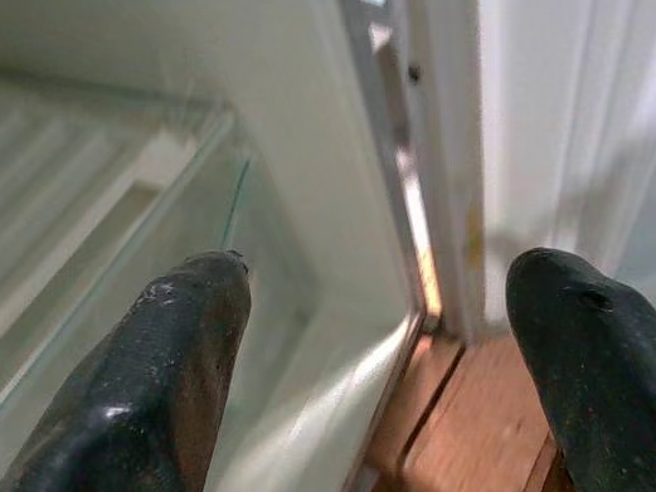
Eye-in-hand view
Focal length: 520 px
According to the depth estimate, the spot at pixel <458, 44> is 0.215 metres from the camera.
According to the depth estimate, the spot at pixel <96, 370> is 0.063 metres from the camera.
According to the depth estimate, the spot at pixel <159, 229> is 0.291 metres from the camera.
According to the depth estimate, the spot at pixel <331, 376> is 0.434 metres from the camera.
